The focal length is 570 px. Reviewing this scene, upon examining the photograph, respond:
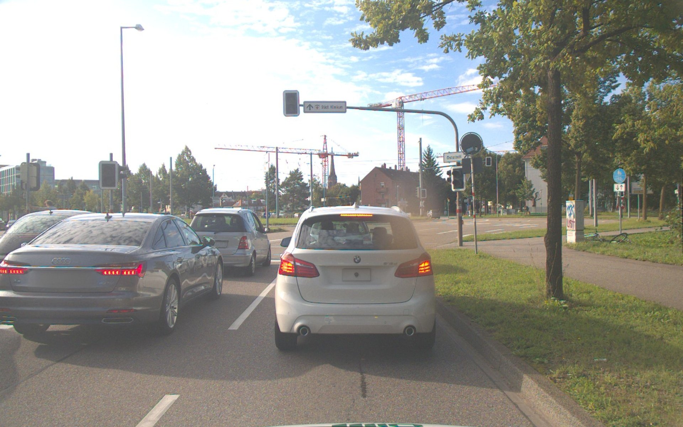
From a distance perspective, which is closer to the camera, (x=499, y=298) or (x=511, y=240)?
(x=499, y=298)

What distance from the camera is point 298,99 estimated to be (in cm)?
2309

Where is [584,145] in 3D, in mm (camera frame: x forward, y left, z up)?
(33744, -13957, 3631)

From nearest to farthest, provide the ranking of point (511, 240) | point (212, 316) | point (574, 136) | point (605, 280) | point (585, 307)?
point (585, 307)
point (212, 316)
point (605, 280)
point (511, 240)
point (574, 136)

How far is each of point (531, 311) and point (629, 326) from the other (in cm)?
126

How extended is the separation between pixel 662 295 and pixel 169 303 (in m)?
7.22

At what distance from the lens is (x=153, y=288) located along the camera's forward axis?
642 centimetres

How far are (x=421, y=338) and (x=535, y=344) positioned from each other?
115 centimetres

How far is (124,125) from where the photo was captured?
2659 cm

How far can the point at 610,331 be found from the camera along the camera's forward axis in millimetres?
6311

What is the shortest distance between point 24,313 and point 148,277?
1324mm

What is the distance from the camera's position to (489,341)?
20.4 feet

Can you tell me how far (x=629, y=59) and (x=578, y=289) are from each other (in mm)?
3535

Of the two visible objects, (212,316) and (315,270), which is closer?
(315,270)

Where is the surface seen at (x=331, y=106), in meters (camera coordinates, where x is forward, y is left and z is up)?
(23.48, 0.62, 4.03)

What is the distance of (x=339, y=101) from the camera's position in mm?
23518

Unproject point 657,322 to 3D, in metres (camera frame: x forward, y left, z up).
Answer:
(6.88, -3.72, -1.28)

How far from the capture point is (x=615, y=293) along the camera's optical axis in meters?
8.94

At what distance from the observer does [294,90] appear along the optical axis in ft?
75.7

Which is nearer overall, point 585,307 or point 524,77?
point 585,307

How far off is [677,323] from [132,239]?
6602mm

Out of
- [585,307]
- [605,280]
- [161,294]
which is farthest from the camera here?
[605,280]

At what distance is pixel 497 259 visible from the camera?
15.2m
